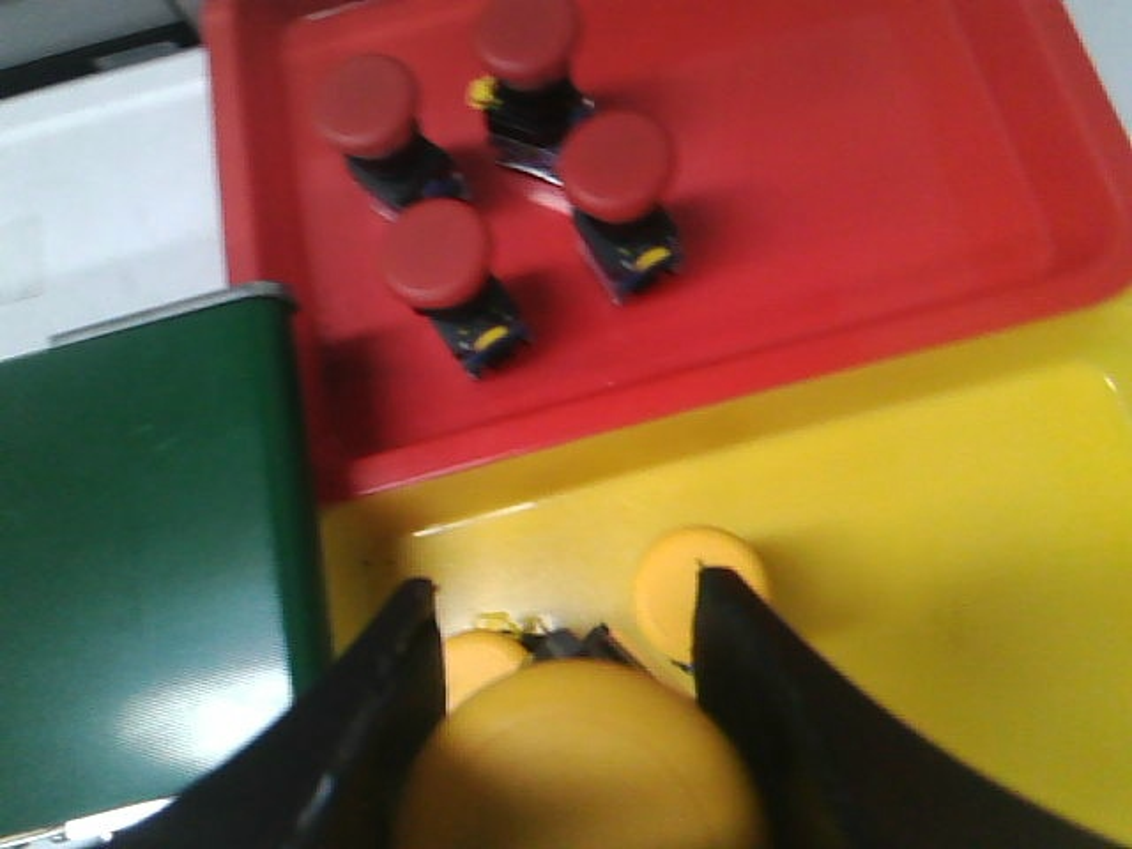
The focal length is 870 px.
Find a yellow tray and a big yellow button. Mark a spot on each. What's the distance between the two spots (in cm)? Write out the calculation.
Yellow tray: at (956, 584), depth ≈ 30.3 cm
Big yellow button: at (573, 763), depth ≈ 8.1 cm
Gap across the image ≈ 13.8 cm
Depth gap = 30.3 - 8.1 = 22.2 cm
Total distance = √(gap across the image² + depth gap²) = √(13.8² + 22.2²) = 26.1 cm
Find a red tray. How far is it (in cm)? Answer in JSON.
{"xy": [849, 230], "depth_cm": 34.5}
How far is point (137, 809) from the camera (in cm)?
25.3
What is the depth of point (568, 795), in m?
0.080
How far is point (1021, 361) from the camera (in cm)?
31.4
